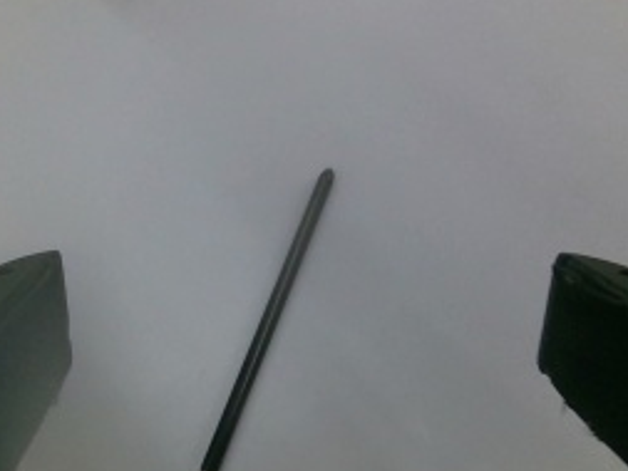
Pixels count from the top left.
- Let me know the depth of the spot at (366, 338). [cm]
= 19
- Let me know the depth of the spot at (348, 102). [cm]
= 21
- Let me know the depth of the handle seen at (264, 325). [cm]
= 18
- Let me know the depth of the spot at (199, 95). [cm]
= 21
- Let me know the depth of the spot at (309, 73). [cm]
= 22
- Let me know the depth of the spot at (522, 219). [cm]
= 20
